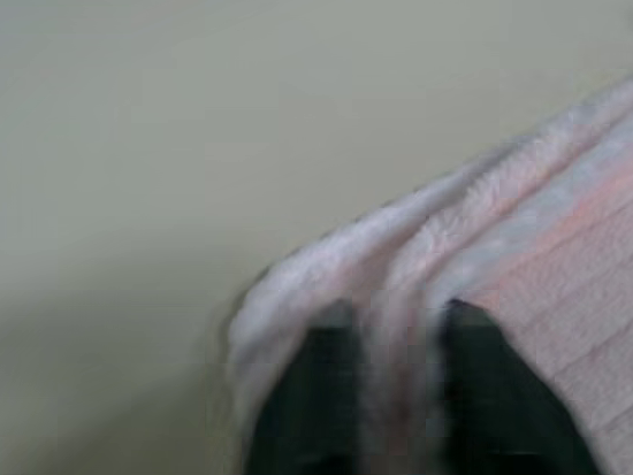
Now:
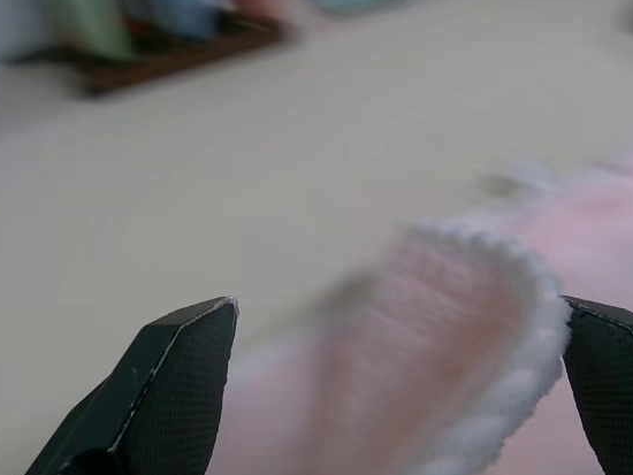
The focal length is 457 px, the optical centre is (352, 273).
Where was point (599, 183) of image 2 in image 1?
out of view
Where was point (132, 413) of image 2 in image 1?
on the gripper
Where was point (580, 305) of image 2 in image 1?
on the gripper
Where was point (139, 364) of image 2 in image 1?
on the gripper
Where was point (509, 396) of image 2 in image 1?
moved
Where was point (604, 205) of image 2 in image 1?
out of view
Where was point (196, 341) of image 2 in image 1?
on the gripper
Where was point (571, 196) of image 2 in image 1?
out of view
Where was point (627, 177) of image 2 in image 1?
out of view
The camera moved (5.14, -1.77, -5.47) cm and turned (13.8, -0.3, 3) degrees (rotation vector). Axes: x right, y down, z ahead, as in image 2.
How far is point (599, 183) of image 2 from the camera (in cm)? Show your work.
Match in image 1: out of view, so can't triangulate
Depth by eye ≈ 23.0 cm
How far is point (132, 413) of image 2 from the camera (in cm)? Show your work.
Match in image 1: it moves with the camera, so can't triangulate
Depth by eye ≈ 6.0 cm
